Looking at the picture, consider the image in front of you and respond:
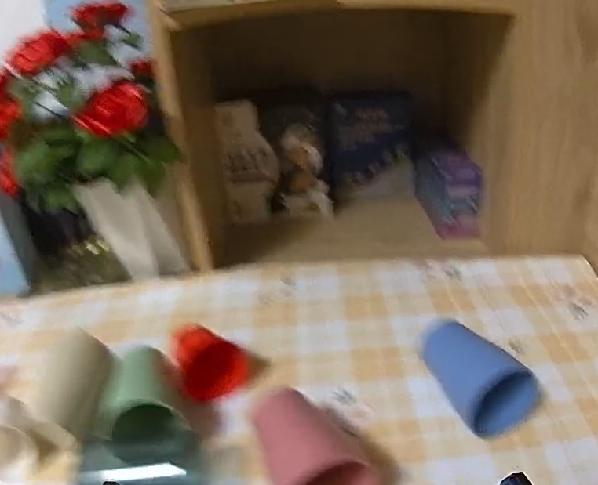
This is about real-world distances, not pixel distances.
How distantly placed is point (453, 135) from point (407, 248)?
0.841 feet

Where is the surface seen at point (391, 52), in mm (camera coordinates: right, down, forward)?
(170, -370, 867)

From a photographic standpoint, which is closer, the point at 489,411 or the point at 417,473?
the point at 417,473

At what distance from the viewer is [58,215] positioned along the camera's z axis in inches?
34.60

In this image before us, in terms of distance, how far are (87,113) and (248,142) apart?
0.331 m

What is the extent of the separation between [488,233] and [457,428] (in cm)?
40.4

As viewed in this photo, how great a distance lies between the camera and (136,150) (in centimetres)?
56.5

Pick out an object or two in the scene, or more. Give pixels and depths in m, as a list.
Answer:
- pink cup [314,457]: 0.294 m
- blue cup [479,377]: 0.358 m

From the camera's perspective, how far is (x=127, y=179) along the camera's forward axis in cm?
55.4

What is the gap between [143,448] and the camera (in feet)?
1.056

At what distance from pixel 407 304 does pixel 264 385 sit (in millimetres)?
206

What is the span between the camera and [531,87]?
0.552m

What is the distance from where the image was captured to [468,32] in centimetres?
69.2

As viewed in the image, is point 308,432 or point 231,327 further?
point 231,327

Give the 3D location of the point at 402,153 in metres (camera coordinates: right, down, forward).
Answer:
(0.190, -0.174, 0.893)

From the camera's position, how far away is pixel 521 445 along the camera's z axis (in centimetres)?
36.0

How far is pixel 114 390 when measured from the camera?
38.6cm
